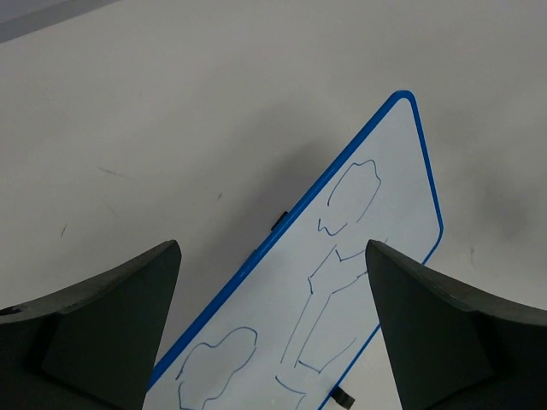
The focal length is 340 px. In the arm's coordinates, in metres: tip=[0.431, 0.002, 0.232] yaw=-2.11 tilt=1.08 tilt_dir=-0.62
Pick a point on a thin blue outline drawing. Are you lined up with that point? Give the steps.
Thin blue outline drawing: at (211, 346)
Going straight down, the gripper lands at: (257, 255)
Offset right in the picture ~ -0.027 m
Offset up in the picture ~ -0.056 m
Picture right, in the arm's axes = (cos(yaw), sin(yaw)) = (cos(-2.11), sin(-2.11)) = (-0.513, -0.858)
Picture up, in the arm's axes = (-sin(yaw), cos(yaw)) = (0.858, -0.513)
Move = offset right * picture right + offset up * picture up = -0.027 * (-0.513, -0.858) + (-0.056) * (0.858, -0.513) = (-0.034, 0.052) m
Goal = tip + move = (0.431, 0.002) + (-0.034, 0.052) = (0.397, 0.054) m
Distance to move = sqrt((-0.034)**2 + 0.052**2) = 0.062 m
Lined up (within 0.02 m)? 0.062 >= 0.02, so no
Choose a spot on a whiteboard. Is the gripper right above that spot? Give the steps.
Whiteboard: at (285, 329)
Going straight down, the gripper lands at: (257, 255)
Offset right in the picture ~ 0.027 m
Offset up in the picture ~ -0.053 m
Picture right, in the arm's axes = (cos(yaw), sin(yaw)) = (cos(-2.11), sin(-2.11)) = (-0.513, -0.858)
Picture up, in the arm's axes = (-sin(yaw), cos(yaw)) = (0.858, -0.513)
Move = offset right * picture right + offset up * picture up = 0.027 * (-0.513, -0.858) + (-0.053) * (0.858, -0.513) = (-0.059, 0.004) m
Goal = tip + move = (0.431, 0.002) + (-0.059, 0.004) = (0.372, 0.006) m
Distance to move = sqrt((-0.059)**2 + 0.004**2) = 0.059 m
Lined up (within 0.02 m)? 0.059 >= 0.02, so no
